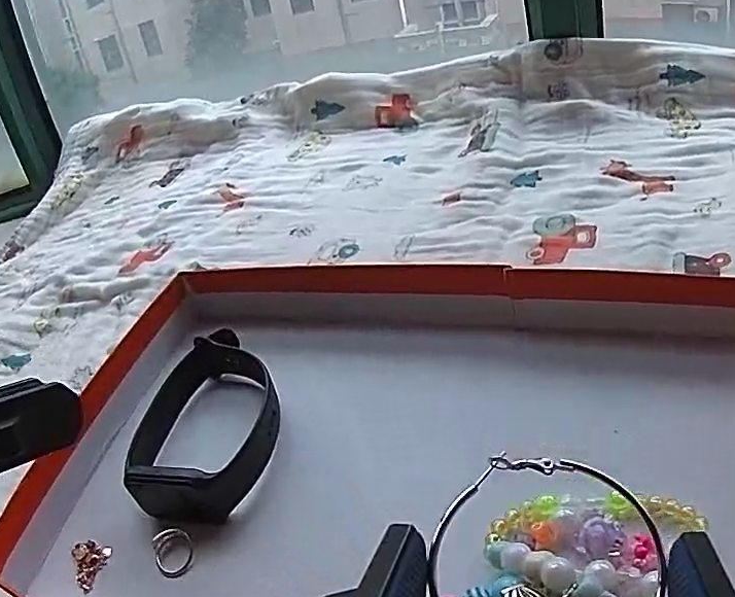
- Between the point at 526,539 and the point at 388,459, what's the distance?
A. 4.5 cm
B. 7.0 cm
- B
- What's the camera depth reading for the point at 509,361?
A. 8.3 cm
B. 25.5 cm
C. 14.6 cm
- B
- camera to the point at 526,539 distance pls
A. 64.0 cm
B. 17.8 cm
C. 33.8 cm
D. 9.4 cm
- B
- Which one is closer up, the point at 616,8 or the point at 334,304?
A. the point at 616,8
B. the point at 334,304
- B
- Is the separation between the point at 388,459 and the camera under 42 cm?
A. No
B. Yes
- B
